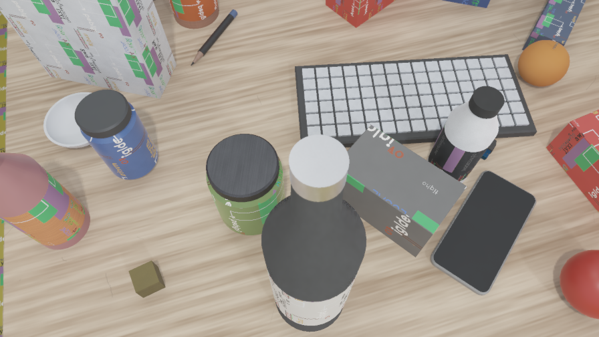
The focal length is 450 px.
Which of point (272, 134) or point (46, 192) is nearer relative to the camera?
point (46, 192)

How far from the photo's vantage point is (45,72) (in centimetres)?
63.6

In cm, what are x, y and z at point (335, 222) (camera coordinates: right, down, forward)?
(2.1, 3.3, 26.8)

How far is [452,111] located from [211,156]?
0.838ft

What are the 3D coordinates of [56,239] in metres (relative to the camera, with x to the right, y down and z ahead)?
(-0.265, 0.077, 0.489)

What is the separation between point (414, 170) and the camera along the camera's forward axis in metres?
0.472

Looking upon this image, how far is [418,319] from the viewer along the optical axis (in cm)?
47.5

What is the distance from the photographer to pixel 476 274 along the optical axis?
19.26 inches

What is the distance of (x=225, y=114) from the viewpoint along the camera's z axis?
0.601 metres

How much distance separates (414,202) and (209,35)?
15.91 inches

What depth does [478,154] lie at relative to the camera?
0.479 m

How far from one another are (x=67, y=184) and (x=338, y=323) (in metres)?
0.366

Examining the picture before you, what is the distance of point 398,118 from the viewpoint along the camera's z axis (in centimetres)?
57.6

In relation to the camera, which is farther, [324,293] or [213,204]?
[213,204]

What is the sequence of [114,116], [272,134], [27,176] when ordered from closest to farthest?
[27,176], [114,116], [272,134]

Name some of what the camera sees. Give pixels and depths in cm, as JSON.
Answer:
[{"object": "bottle", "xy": [313, 237], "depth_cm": 27.3}, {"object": "pen", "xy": [215, 35], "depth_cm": 65.5}, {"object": "phone", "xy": [483, 232], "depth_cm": 51.2}, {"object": "jar", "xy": [116, 134], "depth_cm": 47.2}]

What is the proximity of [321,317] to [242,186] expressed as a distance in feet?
0.465

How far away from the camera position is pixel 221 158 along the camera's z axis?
44.7cm
